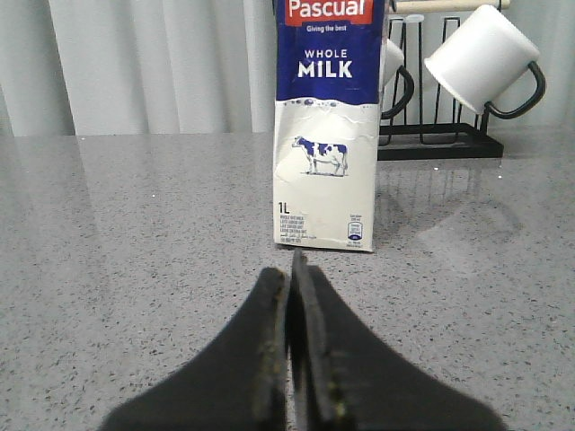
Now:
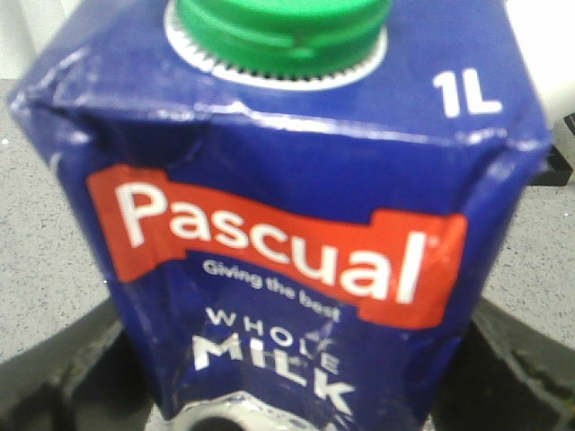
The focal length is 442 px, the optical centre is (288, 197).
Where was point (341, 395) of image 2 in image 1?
[348, 67]
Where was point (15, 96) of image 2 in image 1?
out of view
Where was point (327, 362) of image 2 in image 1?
[343, 53]
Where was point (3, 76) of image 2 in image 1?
[131, 135]
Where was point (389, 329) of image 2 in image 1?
[356, 29]
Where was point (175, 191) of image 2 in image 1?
out of view
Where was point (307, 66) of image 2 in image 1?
out of view
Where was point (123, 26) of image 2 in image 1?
out of view
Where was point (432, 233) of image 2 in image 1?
out of view
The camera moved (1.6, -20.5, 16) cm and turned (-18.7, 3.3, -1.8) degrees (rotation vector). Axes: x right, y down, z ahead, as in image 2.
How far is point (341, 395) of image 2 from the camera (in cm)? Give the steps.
Same point in image 1: (348, 67)
Lens distortion: small
With the camera's turn undone = (348, 67) rotated by (18.7, -3.3, 1.8) degrees = (337, -110)
Parallax in y = -110 - 395 = -505 px
Pixels from centre = -110 - 197 = -307 px
Depth = (focal length * move down - pixels from centre * move ahead) / parallax = (442 * (-20.5) - (-307) * 16) / (-505) = (-9061 - (-4912)) / (-505) = -4149 / (-505) = 8.2 cm
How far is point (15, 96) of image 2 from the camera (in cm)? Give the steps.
Same point in image 1: out of view, so can't triangulate
Depth: about 5.5 cm
